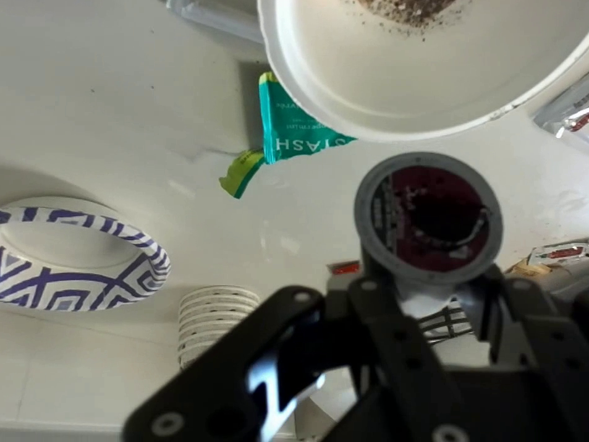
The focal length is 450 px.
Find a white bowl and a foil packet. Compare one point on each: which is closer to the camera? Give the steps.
White bowl: at (394, 82), depth ≈ 25.1 cm
Foil packet: at (558, 254), depth ≈ 51.2 cm
Depths: 25.1 < 51.2
Answer: white bowl
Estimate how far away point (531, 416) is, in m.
0.084
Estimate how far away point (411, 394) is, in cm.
7.8
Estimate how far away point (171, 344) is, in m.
0.586
